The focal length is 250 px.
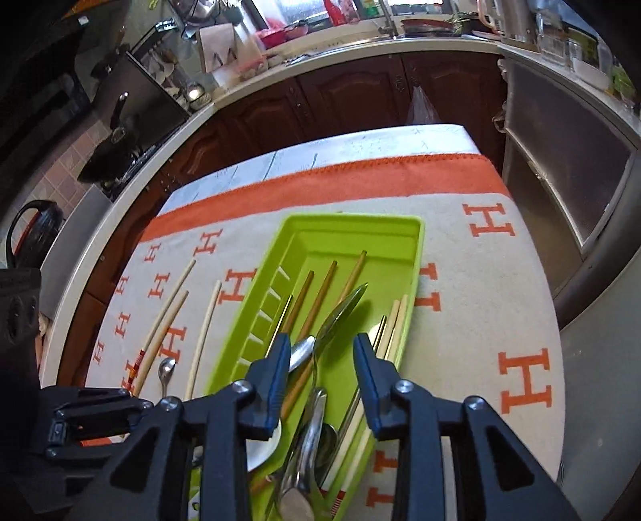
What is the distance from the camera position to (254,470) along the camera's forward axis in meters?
0.14

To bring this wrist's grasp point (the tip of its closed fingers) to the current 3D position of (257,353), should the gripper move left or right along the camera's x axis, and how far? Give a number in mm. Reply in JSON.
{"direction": "left", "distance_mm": 52}

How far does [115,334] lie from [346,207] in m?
0.43

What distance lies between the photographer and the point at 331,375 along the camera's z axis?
171mm

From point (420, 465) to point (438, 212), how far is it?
22.4 centimetres

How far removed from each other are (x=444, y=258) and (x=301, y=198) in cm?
18.7

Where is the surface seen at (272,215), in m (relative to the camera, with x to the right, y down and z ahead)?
(-0.062, -0.077, 0.300)

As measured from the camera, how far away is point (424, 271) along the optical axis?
0.19 metres

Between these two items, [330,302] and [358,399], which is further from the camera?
[330,302]

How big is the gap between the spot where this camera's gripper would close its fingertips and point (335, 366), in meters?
0.06

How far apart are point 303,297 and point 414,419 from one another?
16.1 cm

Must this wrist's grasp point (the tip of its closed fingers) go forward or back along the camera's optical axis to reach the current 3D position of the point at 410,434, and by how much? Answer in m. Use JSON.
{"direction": "back", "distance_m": 0.074}

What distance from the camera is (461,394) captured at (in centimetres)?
13.2

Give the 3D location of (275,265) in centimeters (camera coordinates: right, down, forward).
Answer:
(-3.8, -0.9, 20.1)

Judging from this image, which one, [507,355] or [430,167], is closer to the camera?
[507,355]

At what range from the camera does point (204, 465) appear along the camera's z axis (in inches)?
1.69

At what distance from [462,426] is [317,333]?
14.1 cm

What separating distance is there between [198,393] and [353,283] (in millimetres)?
185

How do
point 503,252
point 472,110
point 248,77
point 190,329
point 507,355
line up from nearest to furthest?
point 507,355, point 503,252, point 190,329, point 472,110, point 248,77

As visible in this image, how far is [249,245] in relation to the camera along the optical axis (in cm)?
28.4

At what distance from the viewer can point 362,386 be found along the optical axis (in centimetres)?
9.1

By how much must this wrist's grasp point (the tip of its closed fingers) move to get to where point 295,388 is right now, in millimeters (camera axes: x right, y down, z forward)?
(-21, 48, 42)

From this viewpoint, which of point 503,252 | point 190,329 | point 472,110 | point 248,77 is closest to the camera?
point 503,252

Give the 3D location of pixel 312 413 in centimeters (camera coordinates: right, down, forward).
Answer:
(-0.6, 9.2, 14.7)

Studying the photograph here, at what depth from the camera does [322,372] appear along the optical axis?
0.17 meters

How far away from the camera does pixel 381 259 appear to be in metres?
0.21

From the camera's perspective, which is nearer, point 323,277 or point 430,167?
point 323,277
